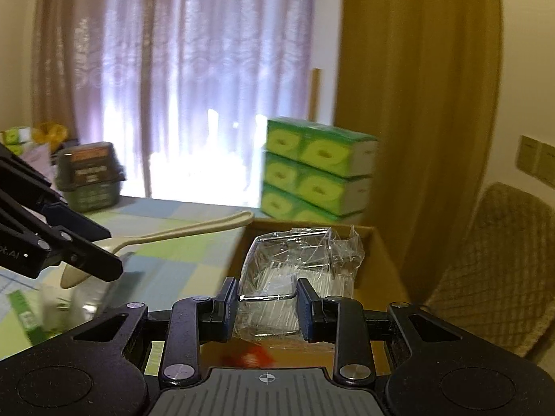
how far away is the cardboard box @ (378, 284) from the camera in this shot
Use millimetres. approx. 420 millimetres
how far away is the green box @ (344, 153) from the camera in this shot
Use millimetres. approx. 563 millimetres
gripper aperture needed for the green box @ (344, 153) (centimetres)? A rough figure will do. approx. 9 centimetres
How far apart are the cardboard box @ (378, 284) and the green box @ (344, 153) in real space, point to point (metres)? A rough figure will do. approx. 0.26 metres
